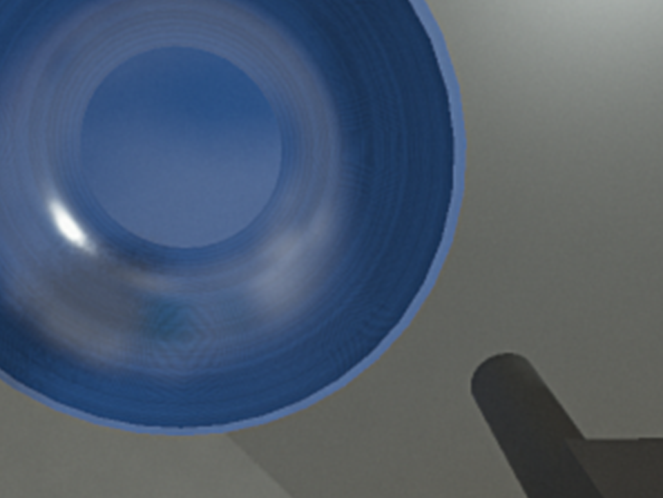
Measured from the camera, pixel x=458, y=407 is 28 centimetres away.
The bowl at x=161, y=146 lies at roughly 22 centimetres from the camera.
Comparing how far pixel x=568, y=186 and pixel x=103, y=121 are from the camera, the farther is pixel x=568, y=186.
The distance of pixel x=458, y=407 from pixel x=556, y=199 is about 9 centimetres.
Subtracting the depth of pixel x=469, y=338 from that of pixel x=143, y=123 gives -5 centimetres.
